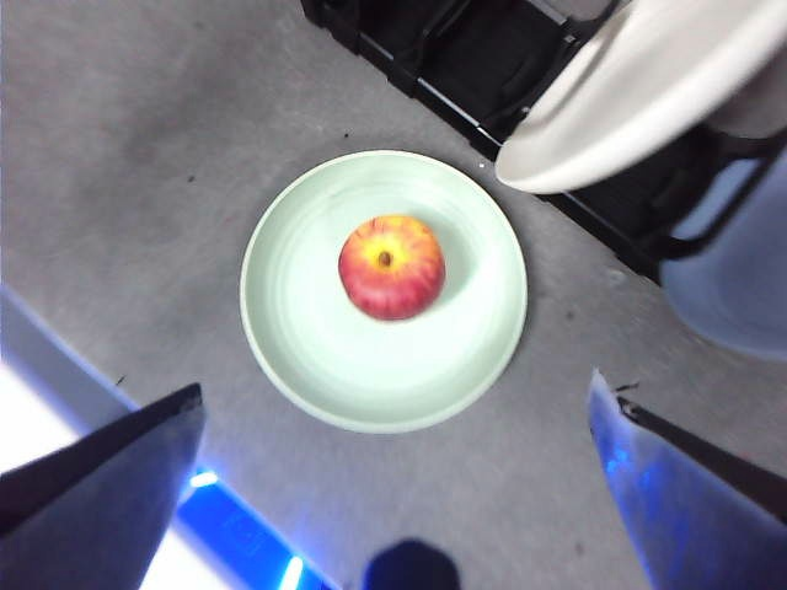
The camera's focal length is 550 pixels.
With respect to the fingers, the plate at (364, 374) is located on the left.
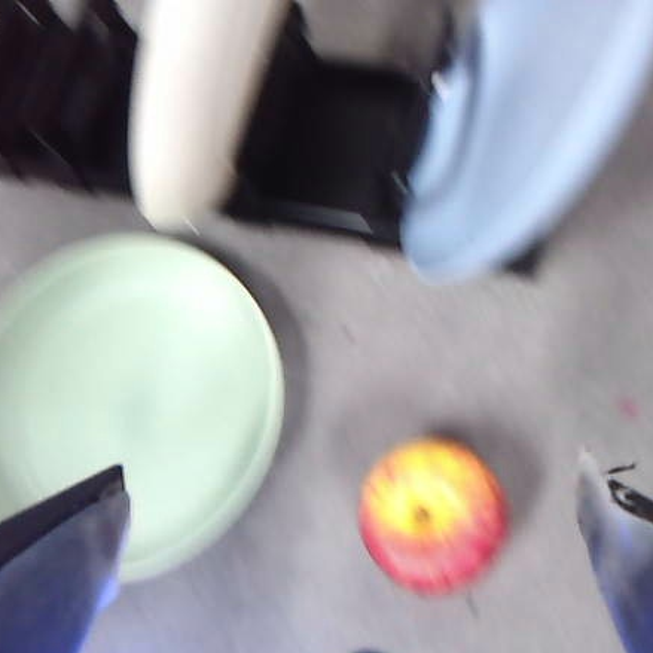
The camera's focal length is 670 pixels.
With respect to the fingers, the apple is located on the right.
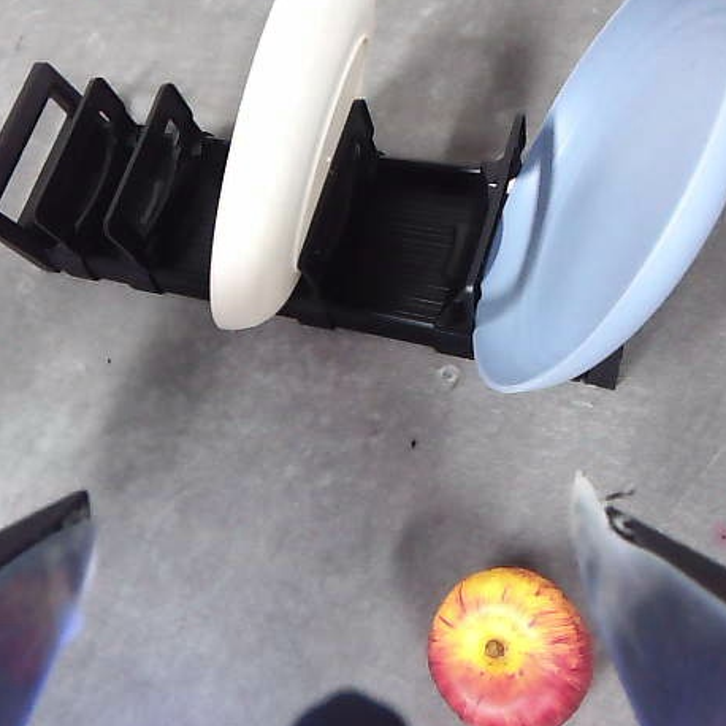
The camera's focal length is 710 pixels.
With respect to the fingers, the apple is located on the right.
